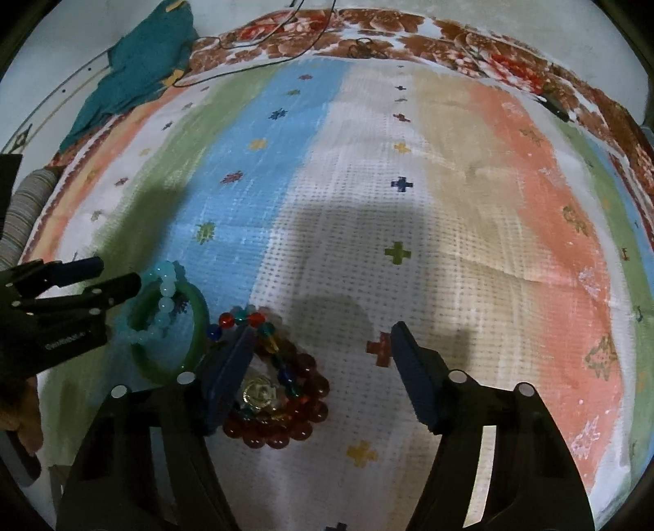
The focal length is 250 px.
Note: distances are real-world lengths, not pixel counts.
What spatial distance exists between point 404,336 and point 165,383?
150 millimetres

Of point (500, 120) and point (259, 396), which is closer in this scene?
point (259, 396)

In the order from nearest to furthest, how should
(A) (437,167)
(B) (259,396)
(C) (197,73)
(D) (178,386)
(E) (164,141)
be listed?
(D) (178,386) < (B) (259,396) < (A) (437,167) < (E) (164,141) < (C) (197,73)

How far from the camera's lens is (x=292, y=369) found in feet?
0.398

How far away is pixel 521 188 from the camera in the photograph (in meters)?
0.174

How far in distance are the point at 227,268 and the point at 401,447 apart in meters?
0.152

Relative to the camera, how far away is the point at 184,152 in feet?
0.779

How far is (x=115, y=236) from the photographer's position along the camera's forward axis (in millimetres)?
189

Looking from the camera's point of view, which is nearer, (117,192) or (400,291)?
(400,291)

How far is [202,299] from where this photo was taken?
0.498 ft

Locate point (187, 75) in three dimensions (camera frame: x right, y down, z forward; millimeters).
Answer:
(-359, -493, 429)

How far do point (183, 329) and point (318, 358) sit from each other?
3.70 inches

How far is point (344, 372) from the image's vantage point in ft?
0.406

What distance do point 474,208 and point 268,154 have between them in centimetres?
18.4

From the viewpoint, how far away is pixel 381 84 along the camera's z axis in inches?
10.94

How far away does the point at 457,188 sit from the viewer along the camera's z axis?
0.176 metres

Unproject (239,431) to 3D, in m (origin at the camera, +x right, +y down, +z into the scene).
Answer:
(-0.047, 0.090, 0.109)

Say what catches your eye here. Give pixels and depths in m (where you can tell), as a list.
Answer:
- bangle [195,326]
- red beads [286,425]: 0.111 m
